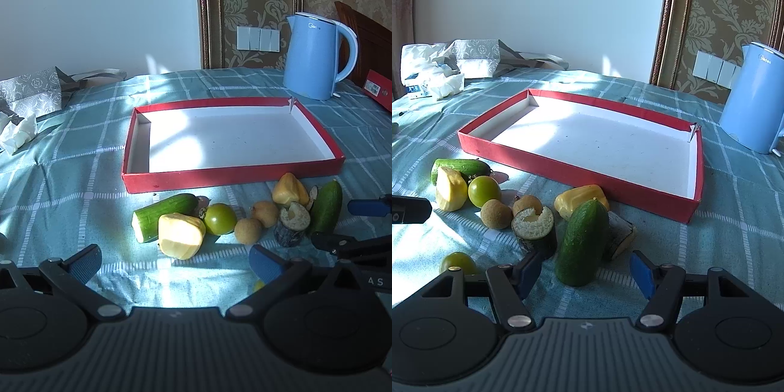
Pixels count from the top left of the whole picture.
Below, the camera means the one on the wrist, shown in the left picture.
Estimate the distance from the camera to the cut cucumber at pixel (165, 211). 0.221 m
Estimate the distance from the camera to the bag at pixel (37, 93). 0.417 m
Estimate the distance from the camera to the point at (42, 257). 0.208 m
Estimate the distance from the camera to the blue kettle at pixel (316, 57). 0.432 m
